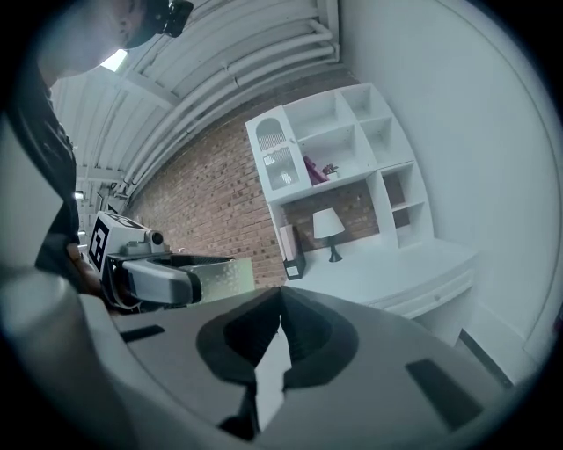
1. I need the actual distance from the cup @ (214, 279) to the spot at pixel (245, 233), not the on-screen one. (in meters) Answer in a sentence.
I'd say 1.17 metres.
2. Find the distance between the cup @ (214, 279) and the camera. (in meters) Tell me briefly.
Estimated at 0.10 metres.
3. Give me the range from the camera to the spot at pixel (213, 248). (in meters) Answer in a sentence.
That's 1.36 metres.
4. For the spot at pixel (266, 236) and the spot at pixel (298, 306), which is farther from the camera? Answer in a sentence.
I'd go with the spot at pixel (266, 236).
5. Give the depth of the spot at pixel (245, 233) relative to the camera. (in meters) Tell me briefly.
1.24 metres, roughly.
6. Give me the range from the camera to the spot at pixel (282, 100). (in meters) Tell me briefly.
Roughly 1.04 metres.
